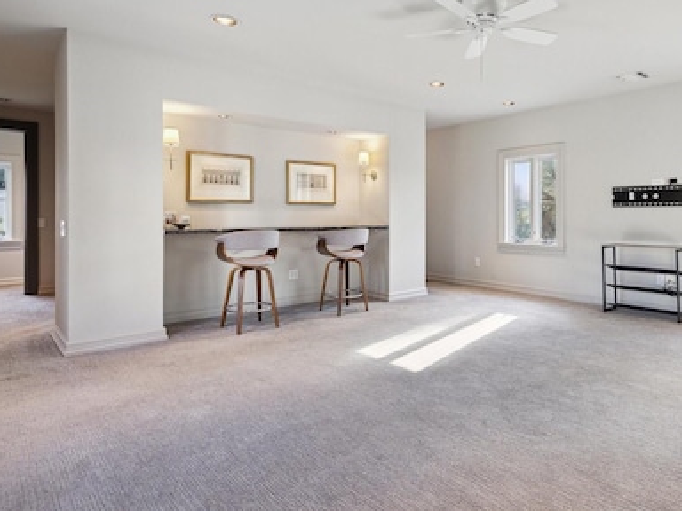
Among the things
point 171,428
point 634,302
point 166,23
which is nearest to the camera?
point 171,428

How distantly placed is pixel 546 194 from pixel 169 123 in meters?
4.71

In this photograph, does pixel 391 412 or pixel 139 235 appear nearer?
pixel 391 412

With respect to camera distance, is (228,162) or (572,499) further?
(228,162)

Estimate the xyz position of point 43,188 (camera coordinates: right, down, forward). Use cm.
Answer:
(-402, -95, 761)

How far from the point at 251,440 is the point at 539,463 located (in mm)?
1365

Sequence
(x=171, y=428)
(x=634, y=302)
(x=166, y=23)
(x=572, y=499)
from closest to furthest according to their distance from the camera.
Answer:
1. (x=572, y=499)
2. (x=171, y=428)
3. (x=166, y=23)
4. (x=634, y=302)

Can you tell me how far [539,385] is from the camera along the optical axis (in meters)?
3.08

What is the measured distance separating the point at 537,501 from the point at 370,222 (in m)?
4.96

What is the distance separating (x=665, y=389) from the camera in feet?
9.47

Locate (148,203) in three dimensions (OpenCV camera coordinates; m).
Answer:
(-1.59, -0.46, 4.54)

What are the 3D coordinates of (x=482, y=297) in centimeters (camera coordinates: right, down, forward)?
(190, 55, 641)

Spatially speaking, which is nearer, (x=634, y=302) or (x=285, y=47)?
(x=285, y=47)

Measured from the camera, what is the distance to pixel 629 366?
132 inches

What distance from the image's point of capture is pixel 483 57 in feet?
14.4

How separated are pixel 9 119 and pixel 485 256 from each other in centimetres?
683

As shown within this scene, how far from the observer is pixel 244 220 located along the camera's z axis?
19.3 ft

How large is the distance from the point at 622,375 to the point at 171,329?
400 centimetres

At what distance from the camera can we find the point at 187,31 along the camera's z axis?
159 inches

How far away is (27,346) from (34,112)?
4307mm

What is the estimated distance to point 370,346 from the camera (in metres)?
4.21

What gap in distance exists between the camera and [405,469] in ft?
7.13

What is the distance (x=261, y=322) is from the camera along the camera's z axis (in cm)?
533
